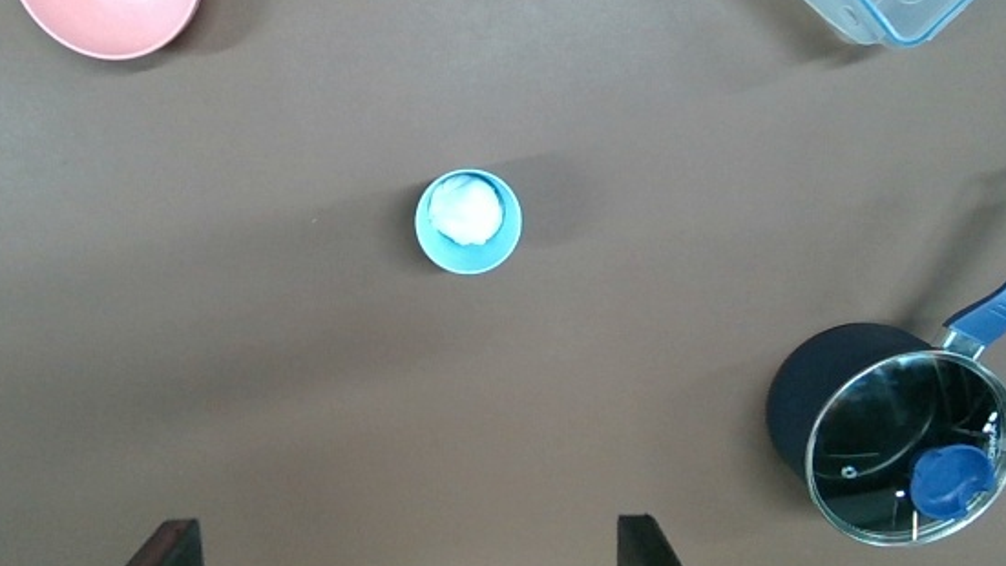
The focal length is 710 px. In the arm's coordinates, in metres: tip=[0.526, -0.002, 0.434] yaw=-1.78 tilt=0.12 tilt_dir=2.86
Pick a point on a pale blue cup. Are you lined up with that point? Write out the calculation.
Pale blue cup: at (468, 220)
Where the gripper would land: (444, 221)
Offset right in the picture ≈ 0.020 m
Offset up in the picture ≈ 0.001 m
Picture right, in the arm's axes = (cos(yaw), sin(yaw)) = (cos(-1.78), sin(-1.78)) = (-0.208, -0.978)
Picture up, in the arm's axes = (-sin(yaw), cos(yaw)) = (0.978, -0.208)
Move = offset right × picture right + offset up × picture up = 0.020 × (-0.208, -0.978) + 0.001 × (0.978, -0.208) = (-0.003, -0.020) m
New position = tip + move = (0.526, -0.002) + (-0.003, -0.020) = (0.523, -0.022) m
Length of the move = √((-0.003)² + (-0.020)²) = 0.02022 m
Lined up (within 0.02 m)? 0.02022 ≥ 0.02, so no
